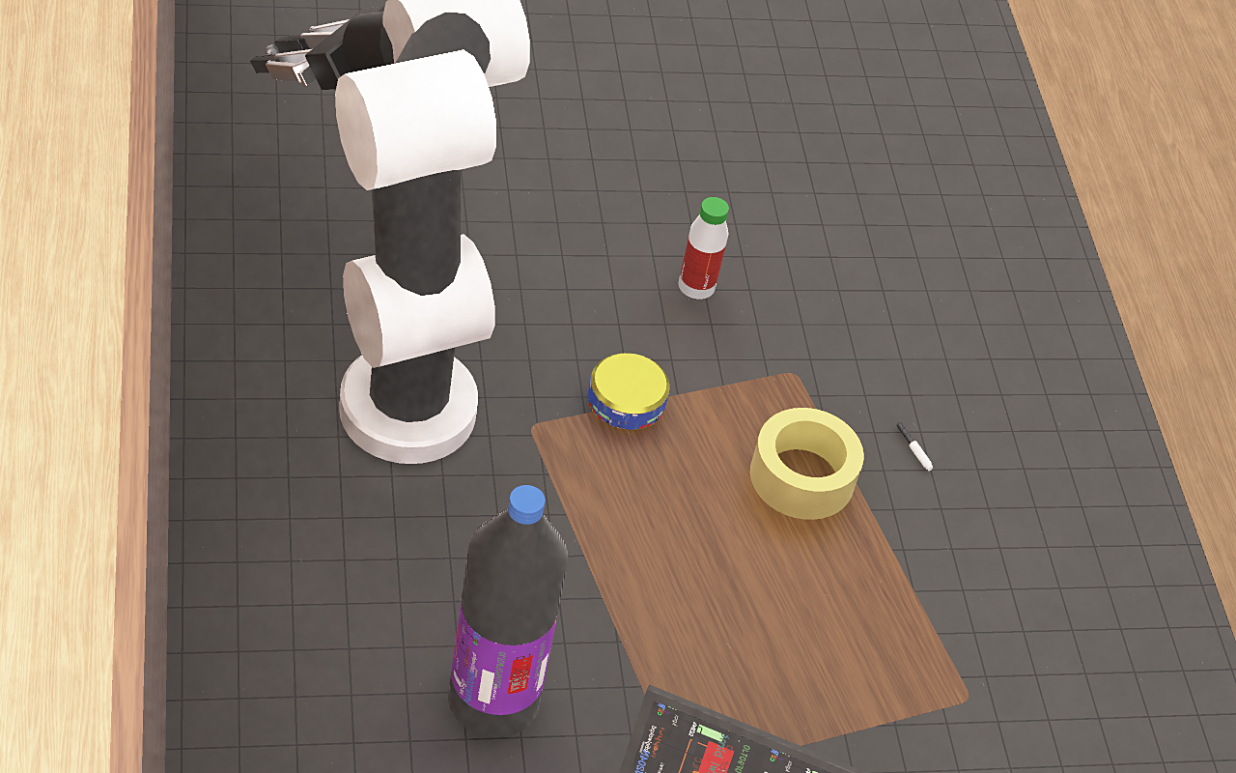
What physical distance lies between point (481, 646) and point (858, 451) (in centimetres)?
52.6

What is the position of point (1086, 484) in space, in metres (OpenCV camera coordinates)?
(0.507, 0.106, 2.389)

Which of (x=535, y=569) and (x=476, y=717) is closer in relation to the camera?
(x=535, y=569)

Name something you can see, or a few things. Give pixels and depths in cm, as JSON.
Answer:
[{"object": "plug", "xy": [915, 447], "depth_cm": 237.9}]

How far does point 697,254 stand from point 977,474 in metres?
0.389

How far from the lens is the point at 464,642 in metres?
2.000

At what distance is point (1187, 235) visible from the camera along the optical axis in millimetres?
3974

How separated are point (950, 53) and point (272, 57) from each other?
0.903 metres

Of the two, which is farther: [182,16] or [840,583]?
[182,16]

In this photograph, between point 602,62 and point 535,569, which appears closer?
point 535,569

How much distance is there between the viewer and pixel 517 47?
2.251 metres

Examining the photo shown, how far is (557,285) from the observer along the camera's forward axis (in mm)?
2477

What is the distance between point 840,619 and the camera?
2.227 meters

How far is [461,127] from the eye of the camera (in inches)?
79.97

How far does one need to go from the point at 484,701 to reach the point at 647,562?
277 mm

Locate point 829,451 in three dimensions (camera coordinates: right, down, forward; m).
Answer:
(0.225, 0.069, 2.349)

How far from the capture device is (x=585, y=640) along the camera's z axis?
2.170m

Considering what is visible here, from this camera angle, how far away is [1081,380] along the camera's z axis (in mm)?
2490
